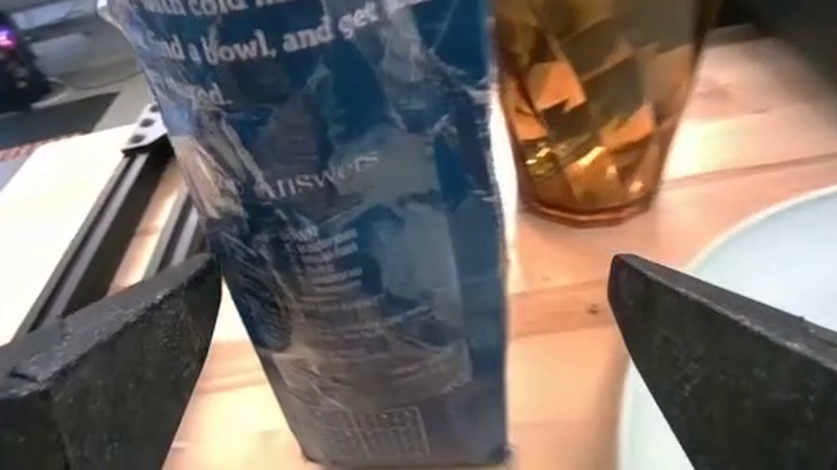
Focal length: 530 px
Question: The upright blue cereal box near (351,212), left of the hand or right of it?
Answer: left

